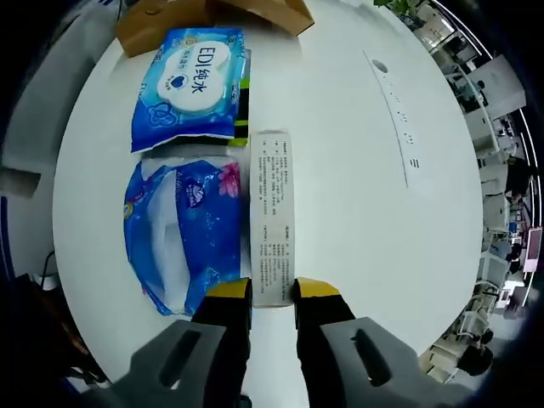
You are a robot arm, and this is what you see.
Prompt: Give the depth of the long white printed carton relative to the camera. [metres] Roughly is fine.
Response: Around 0.11 meters.

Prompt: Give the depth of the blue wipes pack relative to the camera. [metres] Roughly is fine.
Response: Around 0.13 meters.

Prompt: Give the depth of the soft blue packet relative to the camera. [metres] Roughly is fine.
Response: Around 0.10 meters.

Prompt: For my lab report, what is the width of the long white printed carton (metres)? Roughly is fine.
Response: Around 0.03 meters.

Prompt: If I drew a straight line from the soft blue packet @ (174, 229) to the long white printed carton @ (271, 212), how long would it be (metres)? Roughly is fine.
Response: Around 0.07 meters.

